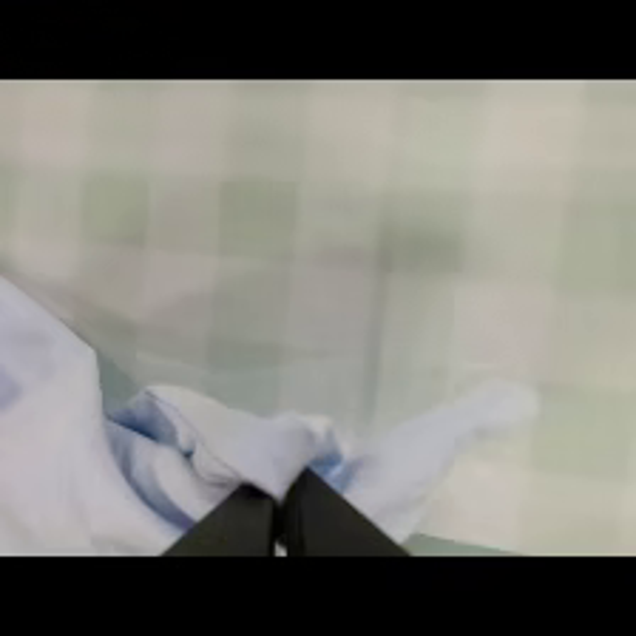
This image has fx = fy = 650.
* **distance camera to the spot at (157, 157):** 31.9 centimetres
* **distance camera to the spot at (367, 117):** 29.3 centimetres
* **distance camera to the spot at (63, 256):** 33.6 centimetres
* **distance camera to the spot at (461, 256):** 28.6 centimetres
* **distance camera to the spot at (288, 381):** 31.1 centimetres
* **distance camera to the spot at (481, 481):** 29.1 centimetres
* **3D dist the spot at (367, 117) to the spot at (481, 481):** 17.1 centimetres
